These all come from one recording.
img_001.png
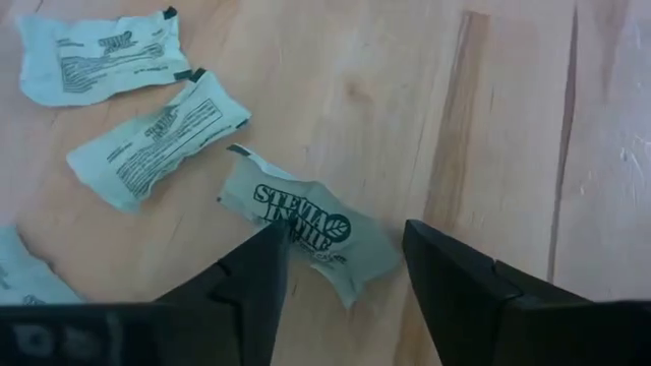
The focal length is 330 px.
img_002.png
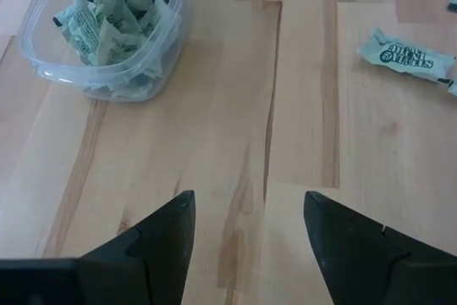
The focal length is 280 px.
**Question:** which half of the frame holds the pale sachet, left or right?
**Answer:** Right

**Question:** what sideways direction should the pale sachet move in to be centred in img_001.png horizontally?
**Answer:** Right

